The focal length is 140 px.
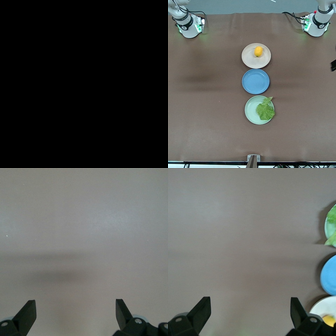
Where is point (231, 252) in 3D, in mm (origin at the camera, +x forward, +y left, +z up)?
(561, 81, -4)

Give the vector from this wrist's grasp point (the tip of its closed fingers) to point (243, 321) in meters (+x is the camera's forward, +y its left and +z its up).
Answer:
(0.471, 0.037, -0.262)

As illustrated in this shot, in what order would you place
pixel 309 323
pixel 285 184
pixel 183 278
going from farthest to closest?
pixel 183 278 → pixel 285 184 → pixel 309 323

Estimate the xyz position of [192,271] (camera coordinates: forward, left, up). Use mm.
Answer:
(585, 253, -84)

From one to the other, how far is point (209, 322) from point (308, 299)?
0.476 meters

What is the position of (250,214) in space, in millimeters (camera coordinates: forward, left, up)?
(525, 4, 144)

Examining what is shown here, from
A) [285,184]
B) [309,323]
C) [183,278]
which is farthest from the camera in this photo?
[183,278]

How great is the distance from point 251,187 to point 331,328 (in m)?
0.507

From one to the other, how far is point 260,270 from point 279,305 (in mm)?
192

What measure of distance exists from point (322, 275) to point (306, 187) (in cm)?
36.0

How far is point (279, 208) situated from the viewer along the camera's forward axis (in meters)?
0.517

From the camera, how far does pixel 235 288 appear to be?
1.961ft

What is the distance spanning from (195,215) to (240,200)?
18.2cm

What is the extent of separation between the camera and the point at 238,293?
0.603 meters

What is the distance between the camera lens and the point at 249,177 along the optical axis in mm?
497

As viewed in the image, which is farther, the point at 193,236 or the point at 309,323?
the point at 193,236

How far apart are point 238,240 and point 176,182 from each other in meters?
0.307

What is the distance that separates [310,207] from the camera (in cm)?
51.3

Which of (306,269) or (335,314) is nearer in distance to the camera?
(306,269)

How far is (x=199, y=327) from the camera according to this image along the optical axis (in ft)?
0.407

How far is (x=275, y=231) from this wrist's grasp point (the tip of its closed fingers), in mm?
411

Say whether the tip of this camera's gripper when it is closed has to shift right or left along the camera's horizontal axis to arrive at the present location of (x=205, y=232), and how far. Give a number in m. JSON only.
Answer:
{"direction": "left", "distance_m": 0.182}

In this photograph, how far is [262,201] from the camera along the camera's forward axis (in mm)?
513

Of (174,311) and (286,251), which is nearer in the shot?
(286,251)

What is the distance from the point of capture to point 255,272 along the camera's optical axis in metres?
0.578

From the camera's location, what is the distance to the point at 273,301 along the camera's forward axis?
0.608 meters

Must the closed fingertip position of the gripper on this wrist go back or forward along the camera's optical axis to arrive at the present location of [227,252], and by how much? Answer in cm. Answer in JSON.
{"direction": "forward", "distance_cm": 39.8}
